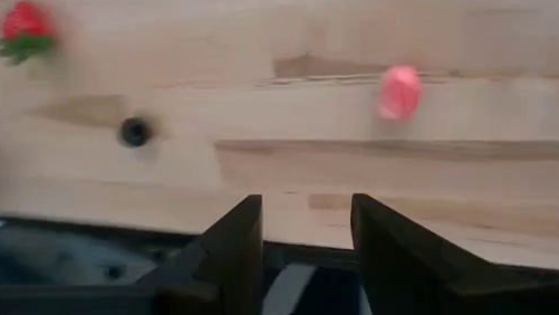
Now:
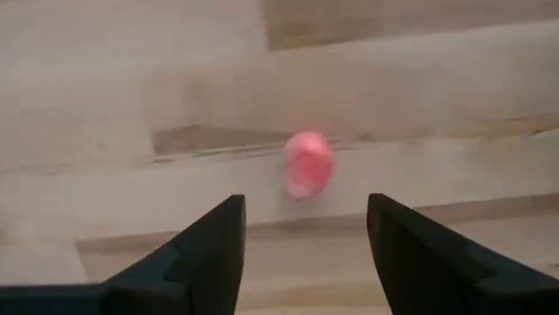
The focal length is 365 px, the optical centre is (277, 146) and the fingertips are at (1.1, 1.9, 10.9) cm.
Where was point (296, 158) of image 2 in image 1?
[388, 88]
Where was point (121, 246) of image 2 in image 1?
[247, 147]
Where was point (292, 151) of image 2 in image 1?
[386, 82]
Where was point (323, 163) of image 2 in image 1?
[410, 93]
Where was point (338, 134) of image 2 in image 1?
[430, 69]
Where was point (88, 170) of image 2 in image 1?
[226, 87]
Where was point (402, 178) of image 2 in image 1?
[486, 113]
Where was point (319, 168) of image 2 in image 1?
[407, 97]
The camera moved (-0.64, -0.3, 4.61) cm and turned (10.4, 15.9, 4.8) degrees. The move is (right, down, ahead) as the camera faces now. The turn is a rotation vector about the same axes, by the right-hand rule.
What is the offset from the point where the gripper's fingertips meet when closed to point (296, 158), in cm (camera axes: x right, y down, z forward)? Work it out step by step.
Same point in image 1: (388, 88)
Lens distortion: small
With the camera's turn undone = (388, 88) rotated by (-10.4, -15.9, -4.8) degrees = (280, 152)
Disparity in x = 280 - 296 = -16 px
Pixels from centre = 280 - 277 = 3 px
Depth = (focal length · move right - pixels from centre · move ahead) / disparity = (365 · (-0.64) - 3 · 4.61) / (-16) = (-233.6 - 13.83) / (-16) = -247.43 / (-16) = 15.5 cm
Right of the camera = (x - centre x) · depth / focal length = (296 - 277) · 15.5 / 365 = 0.8 cm
Down from the camera = (y - centre y) · depth / focal length = (158 - 146) · 15.5 / 365 = 0.5 cm
From the fingertips = (right, down, depth) - fingertips = (0.8, 0.5, 15.5) - (1.1, 1.9, 10.9) = (-0.3, -1.4, 4.6) cm
Is that point where the fingertips would close? no
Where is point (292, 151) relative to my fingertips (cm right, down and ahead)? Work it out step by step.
Same point in image 1: (386, 82)
Lens distortion: small
With the camera's turn undone = (386, 82) rotated by (-10.4, -15.9, -4.8) degrees = (278, 146)
Disparity in x = 278 - 292 = -14 px
Pixels from centre = 278 - 277 = 1 px
Depth = (focal length · move right - pixels from centre · move ahead) / disparity = (365 · (-0.64) - 1 · 4.61) / (-14) = (-233.6 - 4.61) / (-14) = -238.21 / (-14) = 17.0 cm
Right of the camera = (x - centre x) · depth / focal length = (292 - 277) · 17.0 / 365 = 0.7 cm
Down from the camera = (y - centre y) · depth / focal length = (151 - 146) · 17.0 / 365 = 0.2 cm
From the fingertips = (right, down, depth) - fingertips = (0.7, 0.2, 17.0) - (1.1, 1.9, 10.9) = (-0.4, -1.7, 6.1) cm
Is that point where the fingertips would close? no
